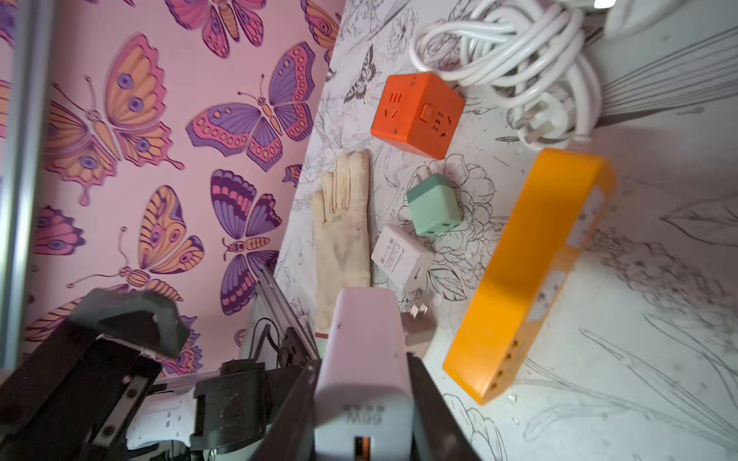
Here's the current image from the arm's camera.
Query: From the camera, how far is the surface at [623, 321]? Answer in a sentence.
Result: It's 15.5 centimetres away.
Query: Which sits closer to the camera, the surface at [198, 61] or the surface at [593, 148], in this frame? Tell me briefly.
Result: Closer: the surface at [593, 148]
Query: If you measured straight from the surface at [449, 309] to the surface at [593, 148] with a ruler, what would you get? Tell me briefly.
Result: Around 15.9 centimetres.
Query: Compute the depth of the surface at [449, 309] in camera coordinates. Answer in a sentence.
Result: I'd estimate 24.5 centimetres.
